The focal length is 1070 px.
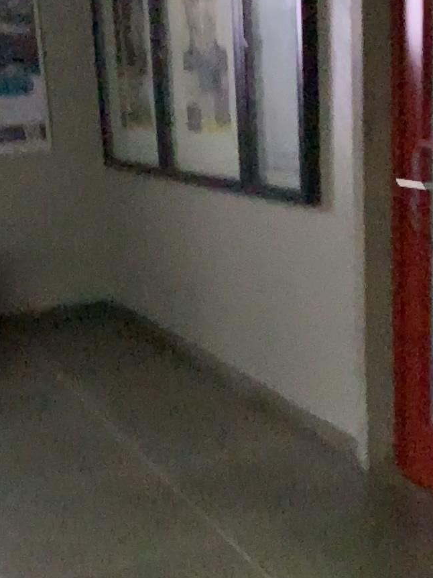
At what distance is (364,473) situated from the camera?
3693mm

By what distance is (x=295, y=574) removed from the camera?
299 centimetres

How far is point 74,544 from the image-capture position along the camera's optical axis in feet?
10.7

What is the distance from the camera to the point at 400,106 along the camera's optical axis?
336 cm

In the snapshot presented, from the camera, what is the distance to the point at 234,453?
13.1 feet

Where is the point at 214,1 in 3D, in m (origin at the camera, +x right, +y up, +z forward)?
(-0.01, 1.15, 4.39)

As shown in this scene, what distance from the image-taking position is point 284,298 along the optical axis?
4.20m

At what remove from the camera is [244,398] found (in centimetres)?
462

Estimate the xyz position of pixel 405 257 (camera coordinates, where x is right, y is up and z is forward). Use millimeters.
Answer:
(599, 96, 3458)

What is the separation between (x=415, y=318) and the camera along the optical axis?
11.4ft

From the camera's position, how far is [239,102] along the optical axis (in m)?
4.28
